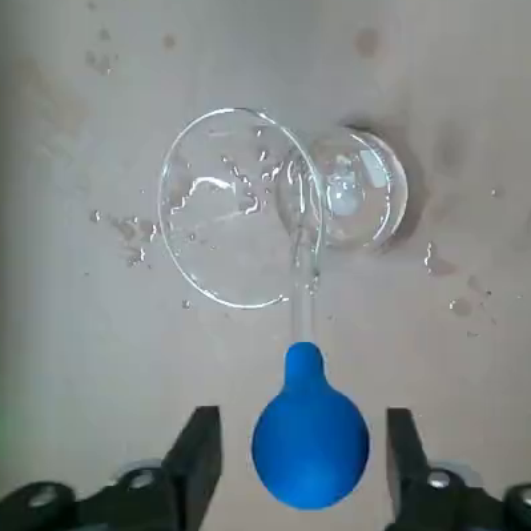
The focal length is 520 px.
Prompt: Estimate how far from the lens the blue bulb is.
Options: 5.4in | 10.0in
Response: 5.4in

